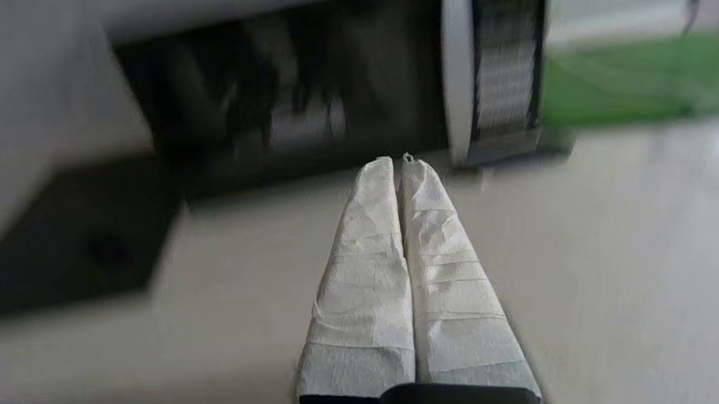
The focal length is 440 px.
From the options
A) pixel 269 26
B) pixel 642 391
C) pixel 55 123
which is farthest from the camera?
pixel 55 123

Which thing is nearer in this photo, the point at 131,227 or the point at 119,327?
the point at 119,327

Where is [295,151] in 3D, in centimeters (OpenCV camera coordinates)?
(-8.1, -6.4, 55.6)

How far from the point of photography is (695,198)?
504mm

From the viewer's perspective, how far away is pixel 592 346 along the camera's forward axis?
0.383 meters

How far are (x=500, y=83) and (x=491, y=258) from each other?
8.55 inches

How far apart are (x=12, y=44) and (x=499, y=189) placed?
891 millimetres

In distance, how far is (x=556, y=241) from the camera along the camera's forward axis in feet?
1.589

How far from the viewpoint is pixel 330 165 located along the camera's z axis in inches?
22.57

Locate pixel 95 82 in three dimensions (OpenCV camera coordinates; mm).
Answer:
(-517, -234, 842)

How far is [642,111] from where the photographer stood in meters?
0.650

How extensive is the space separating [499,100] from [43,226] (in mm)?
730

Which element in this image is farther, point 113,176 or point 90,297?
point 113,176

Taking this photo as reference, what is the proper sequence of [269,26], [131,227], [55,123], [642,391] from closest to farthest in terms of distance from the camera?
[642,391] → [269,26] → [131,227] → [55,123]

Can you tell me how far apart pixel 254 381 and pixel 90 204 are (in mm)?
519

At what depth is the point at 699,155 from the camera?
1.854ft

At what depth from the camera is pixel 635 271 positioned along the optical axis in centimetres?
43.8

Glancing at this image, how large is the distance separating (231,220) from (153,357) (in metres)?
0.219

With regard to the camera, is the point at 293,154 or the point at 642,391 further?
the point at 293,154

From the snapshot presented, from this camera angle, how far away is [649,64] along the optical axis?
750mm

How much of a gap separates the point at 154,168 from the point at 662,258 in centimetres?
76.8

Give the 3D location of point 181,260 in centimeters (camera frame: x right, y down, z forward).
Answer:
(-23.3, 7.7, 57.0)

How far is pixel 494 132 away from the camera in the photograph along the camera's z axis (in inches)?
22.62
